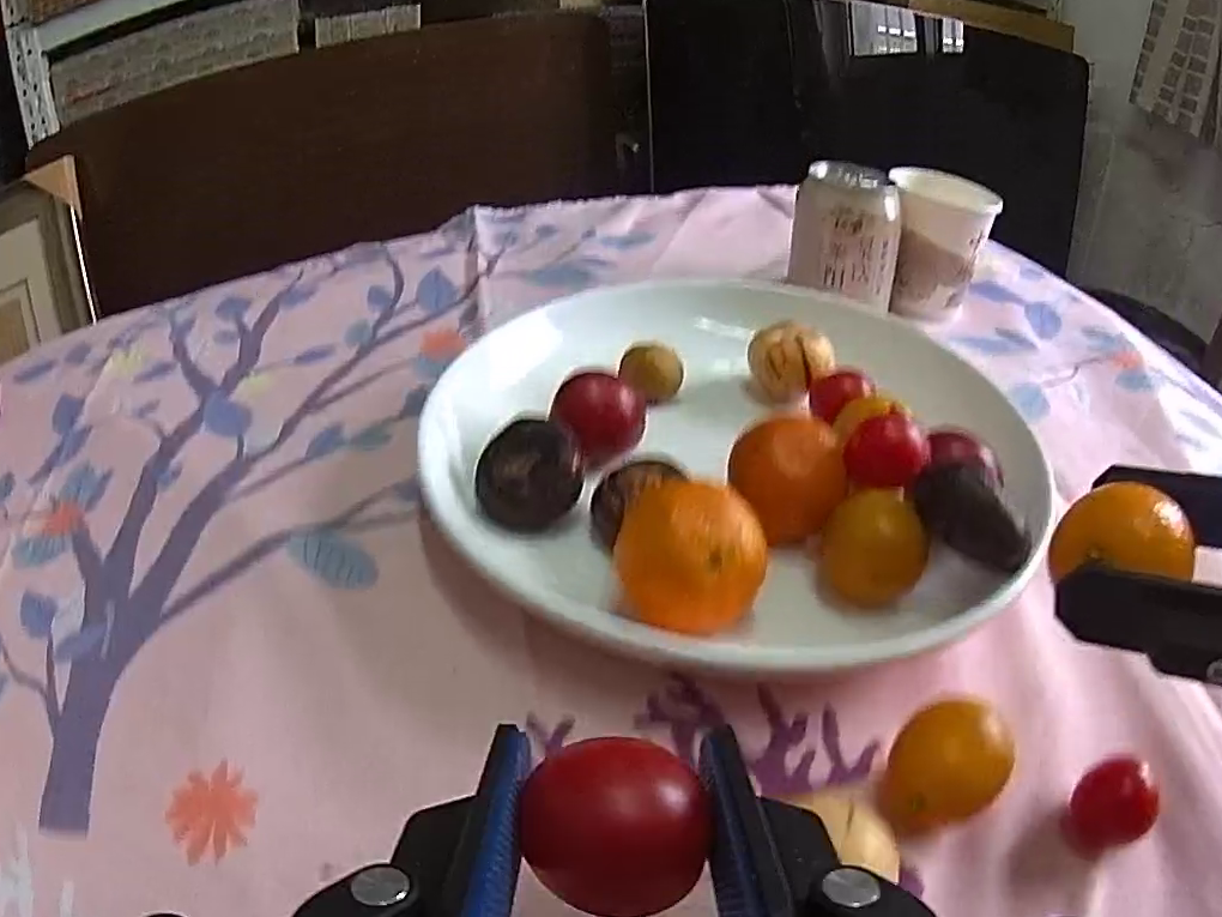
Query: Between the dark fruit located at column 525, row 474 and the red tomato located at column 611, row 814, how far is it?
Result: 7.0 inches.
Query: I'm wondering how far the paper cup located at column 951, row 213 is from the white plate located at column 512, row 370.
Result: 10.6 inches.
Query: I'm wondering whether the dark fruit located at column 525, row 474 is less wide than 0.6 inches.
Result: No.
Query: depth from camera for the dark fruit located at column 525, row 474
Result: 10.3 inches.
